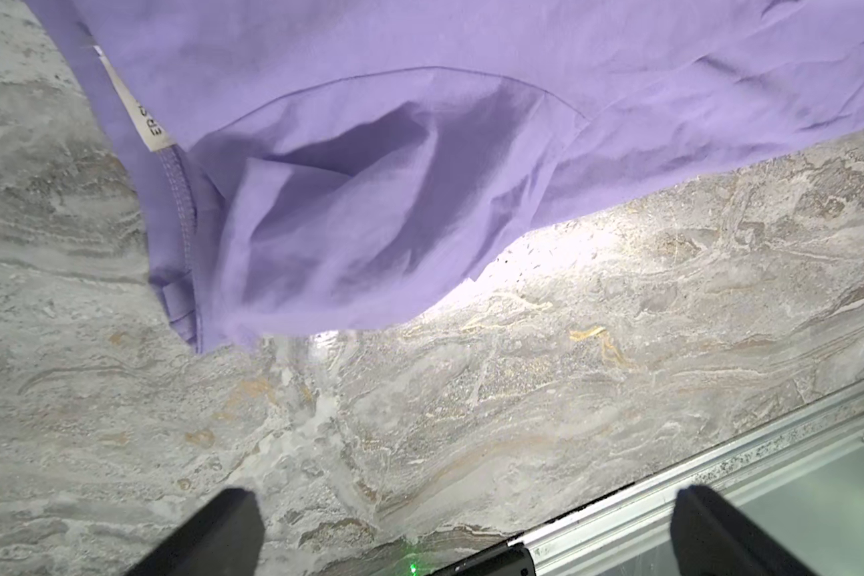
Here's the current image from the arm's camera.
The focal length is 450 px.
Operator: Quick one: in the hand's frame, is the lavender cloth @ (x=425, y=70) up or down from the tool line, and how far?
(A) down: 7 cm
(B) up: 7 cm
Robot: (B) up: 7 cm
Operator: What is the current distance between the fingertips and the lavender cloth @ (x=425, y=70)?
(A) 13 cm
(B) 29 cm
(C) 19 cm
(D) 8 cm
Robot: (C) 19 cm
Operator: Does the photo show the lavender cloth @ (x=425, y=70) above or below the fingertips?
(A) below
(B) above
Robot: (B) above
